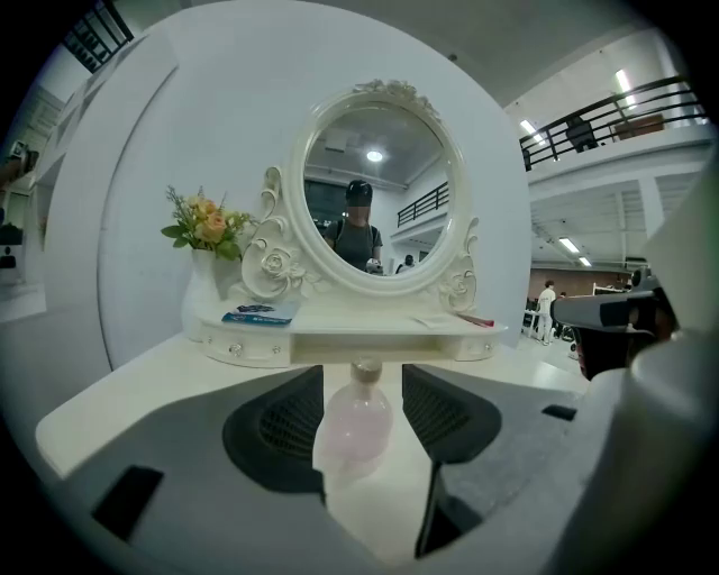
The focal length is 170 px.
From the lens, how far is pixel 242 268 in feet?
1.09

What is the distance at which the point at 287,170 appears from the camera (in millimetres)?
327

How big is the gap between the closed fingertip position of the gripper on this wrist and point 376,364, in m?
0.04

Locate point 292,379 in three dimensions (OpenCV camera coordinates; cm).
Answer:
(-3.1, 4.3, 6.9)

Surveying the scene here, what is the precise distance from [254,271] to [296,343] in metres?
0.19

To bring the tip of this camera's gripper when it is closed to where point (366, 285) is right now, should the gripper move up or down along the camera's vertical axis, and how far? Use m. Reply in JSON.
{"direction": "up", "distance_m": 0.054}

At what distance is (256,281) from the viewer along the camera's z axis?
343 millimetres

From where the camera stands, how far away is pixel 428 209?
4034mm

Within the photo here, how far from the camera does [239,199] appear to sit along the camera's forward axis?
32.9 cm

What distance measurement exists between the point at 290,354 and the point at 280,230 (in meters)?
0.26

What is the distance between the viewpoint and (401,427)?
17.8cm

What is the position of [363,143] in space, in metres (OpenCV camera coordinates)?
(0.068, -3.816, 3.736)

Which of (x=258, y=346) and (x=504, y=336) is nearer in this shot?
(x=258, y=346)

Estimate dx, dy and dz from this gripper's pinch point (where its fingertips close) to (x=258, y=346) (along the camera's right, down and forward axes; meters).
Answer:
(-0.179, 0.048, 0.141)

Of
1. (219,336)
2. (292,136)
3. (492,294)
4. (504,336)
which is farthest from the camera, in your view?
(504,336)

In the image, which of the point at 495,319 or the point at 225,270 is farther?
the point at 495,319

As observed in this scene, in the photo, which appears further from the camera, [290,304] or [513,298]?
[513,298]

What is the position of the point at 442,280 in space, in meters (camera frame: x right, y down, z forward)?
(0.230, -0.016, 0.453)

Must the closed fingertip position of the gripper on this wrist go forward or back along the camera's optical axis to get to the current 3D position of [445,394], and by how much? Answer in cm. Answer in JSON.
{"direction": "back", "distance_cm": 5.5}

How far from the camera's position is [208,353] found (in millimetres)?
238

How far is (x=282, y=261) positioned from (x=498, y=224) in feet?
2.39

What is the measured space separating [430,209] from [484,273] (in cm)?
417.5

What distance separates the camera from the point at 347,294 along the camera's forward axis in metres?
0.40

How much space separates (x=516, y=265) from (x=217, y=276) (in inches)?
40.30

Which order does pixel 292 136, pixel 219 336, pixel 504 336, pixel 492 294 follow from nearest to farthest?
pixel 219 336
pixel 292 136
pixel 492 294
pixel 504 336

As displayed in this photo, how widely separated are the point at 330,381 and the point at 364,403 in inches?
5.68

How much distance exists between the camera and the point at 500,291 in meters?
0.55
